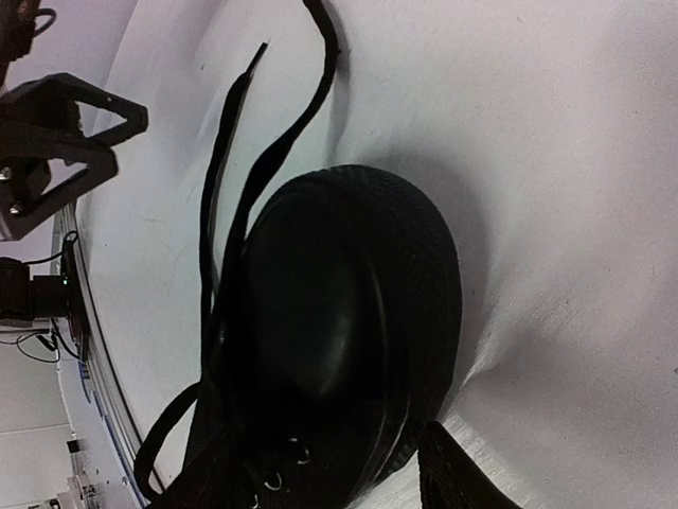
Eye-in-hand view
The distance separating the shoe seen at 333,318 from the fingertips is 1.5 inches.
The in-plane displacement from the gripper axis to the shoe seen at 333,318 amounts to 0.1 inches left and 1.5 inches up.
